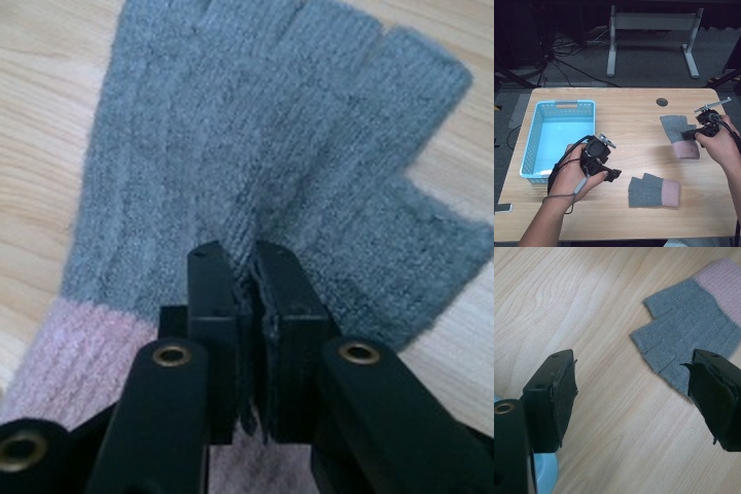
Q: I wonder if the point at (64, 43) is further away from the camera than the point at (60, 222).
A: yes
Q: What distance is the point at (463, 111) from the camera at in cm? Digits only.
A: 24.1
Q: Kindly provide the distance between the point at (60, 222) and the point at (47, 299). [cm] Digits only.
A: 4.0
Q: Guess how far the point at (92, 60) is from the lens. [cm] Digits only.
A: 26.3
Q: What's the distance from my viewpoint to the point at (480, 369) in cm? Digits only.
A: 20.5
